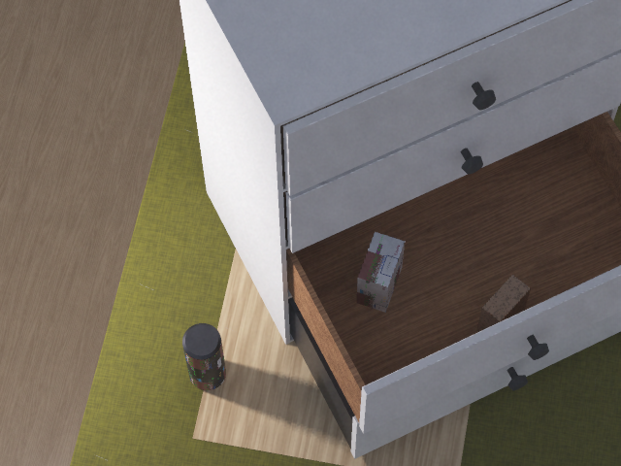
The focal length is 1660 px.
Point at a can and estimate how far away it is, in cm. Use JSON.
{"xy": [204, 356], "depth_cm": 224.5}
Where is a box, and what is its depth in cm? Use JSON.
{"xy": [505, 303], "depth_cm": 214.2}
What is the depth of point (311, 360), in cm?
231.3
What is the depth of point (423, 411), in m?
2.27
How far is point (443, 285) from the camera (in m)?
2.24
